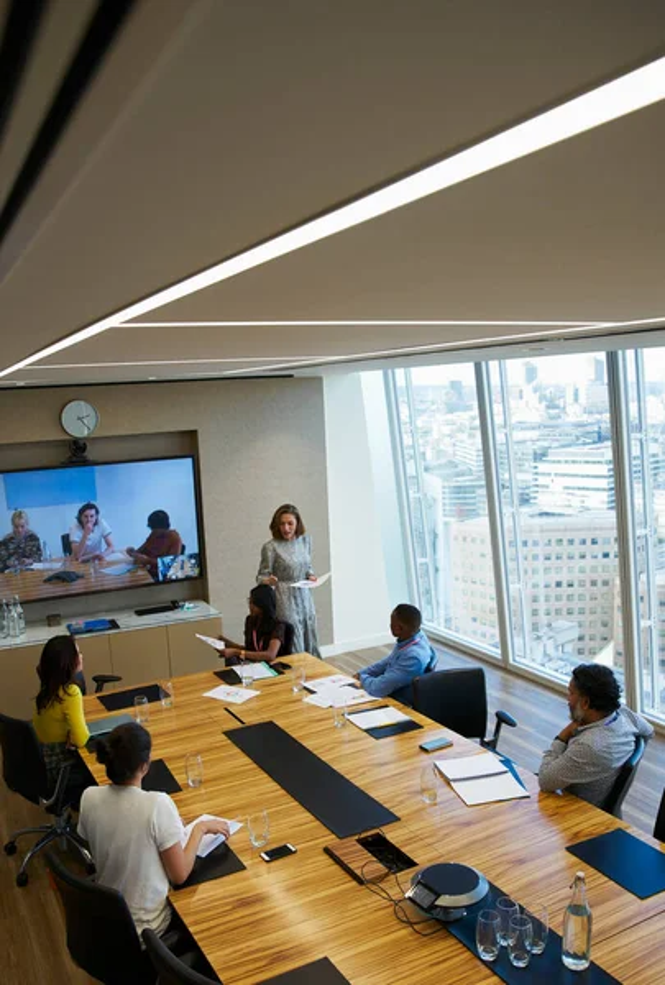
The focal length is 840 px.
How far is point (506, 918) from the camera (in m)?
2.574
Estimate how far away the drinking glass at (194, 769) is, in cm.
378.5
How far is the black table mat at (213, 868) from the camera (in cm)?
311.7
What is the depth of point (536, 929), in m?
2.660
